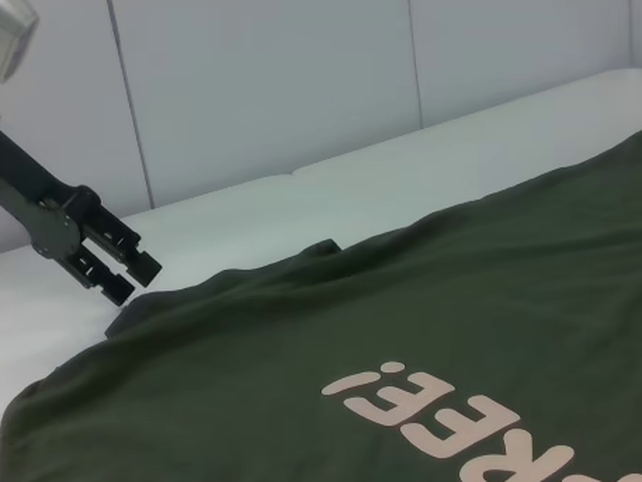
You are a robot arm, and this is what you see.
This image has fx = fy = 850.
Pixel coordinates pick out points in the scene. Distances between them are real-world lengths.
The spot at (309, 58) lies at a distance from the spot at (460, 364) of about 623 millimetres.
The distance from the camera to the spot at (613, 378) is 436 millimetres.
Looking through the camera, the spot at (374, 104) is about 1079 millimetres away.
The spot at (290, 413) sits 446 millimetres from the camera.
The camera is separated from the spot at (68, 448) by 444 millimetres.
